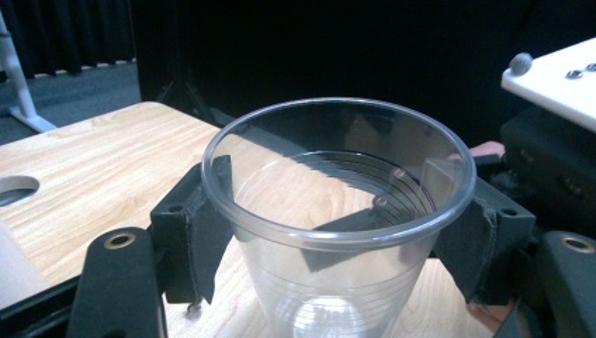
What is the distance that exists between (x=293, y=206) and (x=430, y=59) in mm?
861

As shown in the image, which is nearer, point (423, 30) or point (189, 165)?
point (189, 165)

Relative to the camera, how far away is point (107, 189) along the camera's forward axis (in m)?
0.33

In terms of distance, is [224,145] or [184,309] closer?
[224,145]

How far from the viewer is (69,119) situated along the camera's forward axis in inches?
58.91

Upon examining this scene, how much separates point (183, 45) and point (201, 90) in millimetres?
192

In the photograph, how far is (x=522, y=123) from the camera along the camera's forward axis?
0.13m

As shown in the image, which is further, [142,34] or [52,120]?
[52,120]

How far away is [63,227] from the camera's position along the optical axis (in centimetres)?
27.6

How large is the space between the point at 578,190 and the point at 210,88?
1.33m

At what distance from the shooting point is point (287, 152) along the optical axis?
0.11m

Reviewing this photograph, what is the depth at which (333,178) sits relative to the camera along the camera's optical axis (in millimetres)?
125

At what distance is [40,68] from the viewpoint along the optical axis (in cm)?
180.5

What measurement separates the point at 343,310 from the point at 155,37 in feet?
5.02

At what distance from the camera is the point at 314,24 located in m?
0.95

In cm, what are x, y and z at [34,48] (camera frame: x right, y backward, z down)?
(-152.3, -175.1, -69.8)

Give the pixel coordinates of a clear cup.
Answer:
[338,211]

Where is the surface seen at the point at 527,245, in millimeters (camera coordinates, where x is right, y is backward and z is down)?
(49, -65, 16)
